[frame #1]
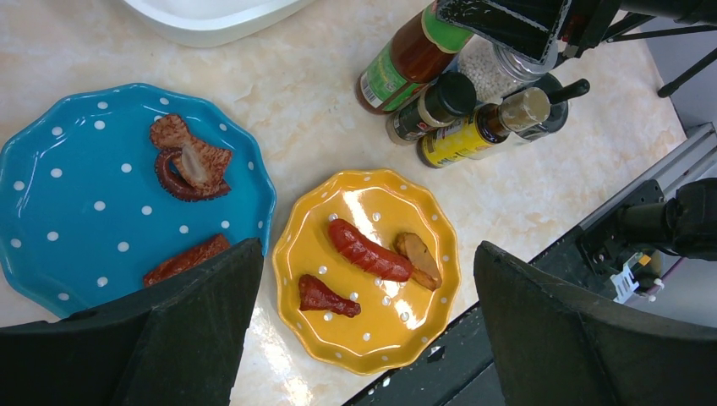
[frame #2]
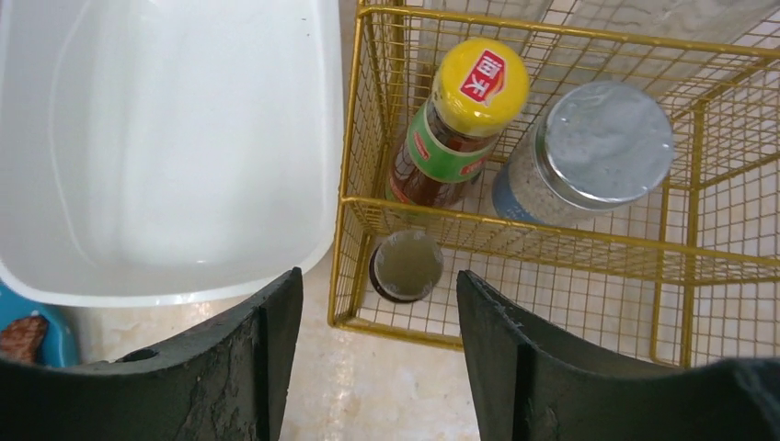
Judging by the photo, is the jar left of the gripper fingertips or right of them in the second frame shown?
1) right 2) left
1
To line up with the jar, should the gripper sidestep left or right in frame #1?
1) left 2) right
2
